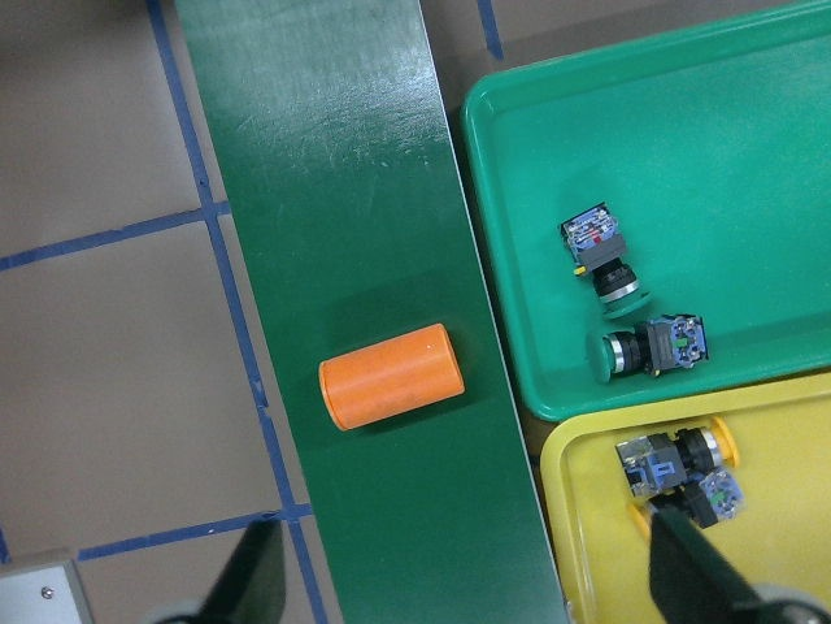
Relative to the camera, where is the orange cylinder? Axes are x forward, y right, z up; units are centimetres. -> 36.7, -1.3, -3.9
